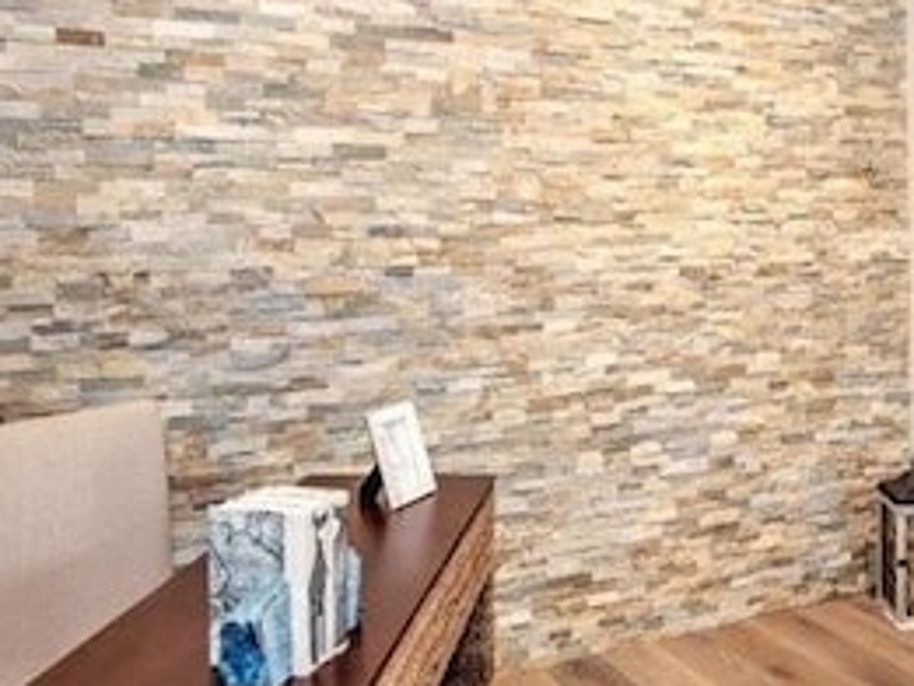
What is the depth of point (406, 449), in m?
2.221
